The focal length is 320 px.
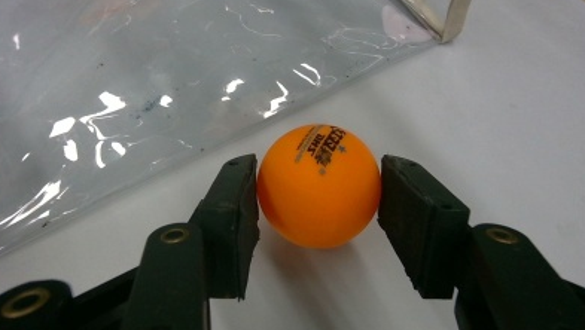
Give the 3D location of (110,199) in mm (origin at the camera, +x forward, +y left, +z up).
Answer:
(127, 71, -14)

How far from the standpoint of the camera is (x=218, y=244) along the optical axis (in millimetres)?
69

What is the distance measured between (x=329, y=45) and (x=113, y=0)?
0.121 metres

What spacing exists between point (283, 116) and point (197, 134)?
4.0cm

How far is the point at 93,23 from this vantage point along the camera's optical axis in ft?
0.549

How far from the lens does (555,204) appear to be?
0.456 ft

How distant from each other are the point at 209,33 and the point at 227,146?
0.070 meters

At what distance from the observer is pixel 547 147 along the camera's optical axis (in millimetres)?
152

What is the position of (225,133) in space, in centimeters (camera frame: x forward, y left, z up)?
(14.4, 3.0, 1.4)

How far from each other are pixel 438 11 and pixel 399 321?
0.555 feet

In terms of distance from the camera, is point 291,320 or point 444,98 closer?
point 291,320

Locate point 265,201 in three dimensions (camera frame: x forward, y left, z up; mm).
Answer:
(87, 7, -10)

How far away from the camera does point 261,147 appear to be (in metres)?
0.142

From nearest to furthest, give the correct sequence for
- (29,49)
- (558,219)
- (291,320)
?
(291,320) → (558,219) → (29,49)

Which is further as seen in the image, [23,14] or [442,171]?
[23,14]

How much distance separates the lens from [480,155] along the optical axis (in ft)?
0.484

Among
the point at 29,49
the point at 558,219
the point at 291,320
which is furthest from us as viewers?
the point at 29,49

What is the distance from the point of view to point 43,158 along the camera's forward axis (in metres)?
0.132

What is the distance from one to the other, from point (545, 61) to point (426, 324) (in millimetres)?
161

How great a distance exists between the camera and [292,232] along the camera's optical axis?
0.085 meters

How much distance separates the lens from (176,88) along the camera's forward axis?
0.501 ft

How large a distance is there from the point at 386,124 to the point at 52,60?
16.3 centimetres

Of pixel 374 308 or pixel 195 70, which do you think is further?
pixel 195 70
